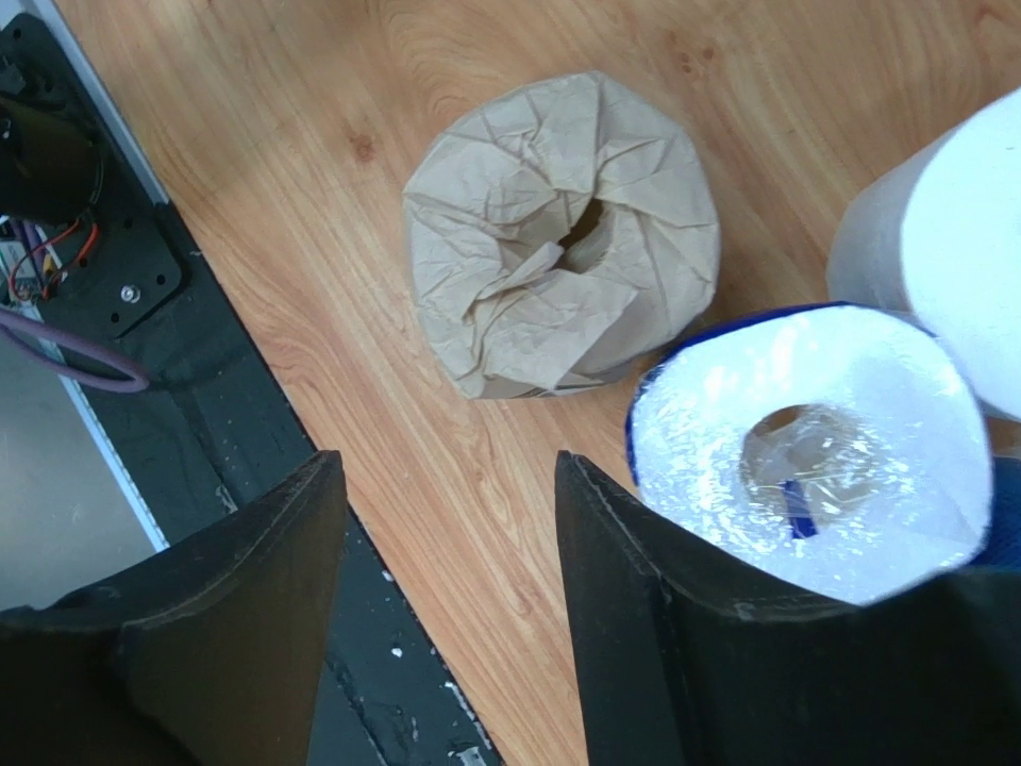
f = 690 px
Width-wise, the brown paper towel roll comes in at 102 mm.
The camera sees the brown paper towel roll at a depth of 224 mm.
